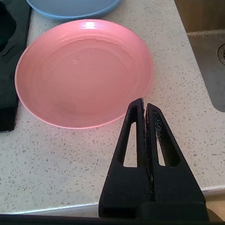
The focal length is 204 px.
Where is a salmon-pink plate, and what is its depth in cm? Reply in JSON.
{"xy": [83, 72], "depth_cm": 33.5}
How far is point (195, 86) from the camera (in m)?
0.316
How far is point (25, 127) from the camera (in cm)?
29.2
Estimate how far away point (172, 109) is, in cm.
29.8
